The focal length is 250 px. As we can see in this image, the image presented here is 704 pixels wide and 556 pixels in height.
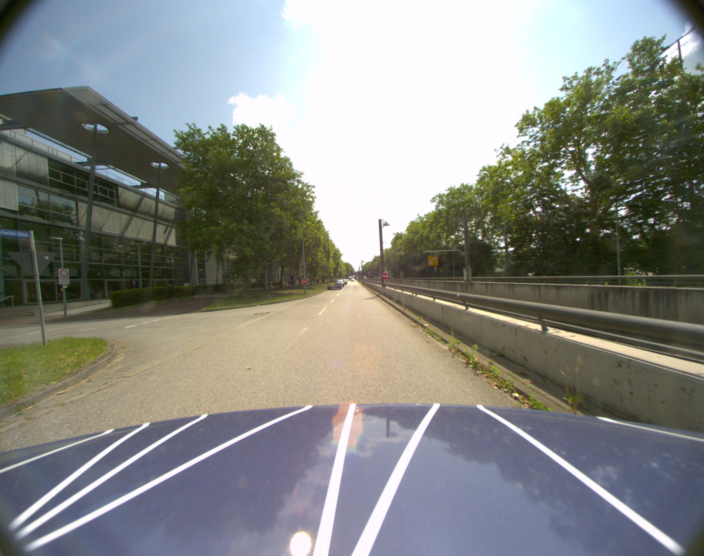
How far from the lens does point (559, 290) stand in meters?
12.4

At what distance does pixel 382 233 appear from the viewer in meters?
22.6

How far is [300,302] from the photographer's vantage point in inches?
744

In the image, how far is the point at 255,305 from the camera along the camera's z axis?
1755 cm

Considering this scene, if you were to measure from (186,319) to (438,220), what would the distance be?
41686 mm

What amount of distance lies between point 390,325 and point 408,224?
7367 centimetres

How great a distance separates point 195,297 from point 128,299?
7073 mm

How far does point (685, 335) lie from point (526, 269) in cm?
2527

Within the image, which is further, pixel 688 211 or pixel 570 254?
pixel 570 254

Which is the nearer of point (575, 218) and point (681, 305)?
point (681, 305)

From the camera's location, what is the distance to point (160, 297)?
25.2 meters

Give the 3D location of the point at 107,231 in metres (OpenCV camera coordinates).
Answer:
(-32.17, -6.48, 32.29)

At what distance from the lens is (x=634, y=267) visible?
60.4 feet

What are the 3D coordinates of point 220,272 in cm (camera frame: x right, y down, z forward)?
(-3014, -192, 5608)

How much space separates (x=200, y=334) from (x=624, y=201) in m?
25.5

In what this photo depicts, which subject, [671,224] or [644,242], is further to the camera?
[644,242]

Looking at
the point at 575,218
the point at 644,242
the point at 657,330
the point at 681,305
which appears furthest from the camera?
the point at 575,218

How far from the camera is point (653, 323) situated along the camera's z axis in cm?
855

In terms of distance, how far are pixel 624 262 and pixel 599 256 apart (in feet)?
9.47

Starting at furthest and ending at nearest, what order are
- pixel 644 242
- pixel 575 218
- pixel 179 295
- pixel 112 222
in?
1. pixel 112 222
2. pixel 179 295
3. pixel 575 218
4. pixel 644 242

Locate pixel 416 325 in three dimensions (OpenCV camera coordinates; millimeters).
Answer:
(2056, 1473, 8086)

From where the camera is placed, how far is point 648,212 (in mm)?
16957

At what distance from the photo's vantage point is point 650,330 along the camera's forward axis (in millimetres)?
8645
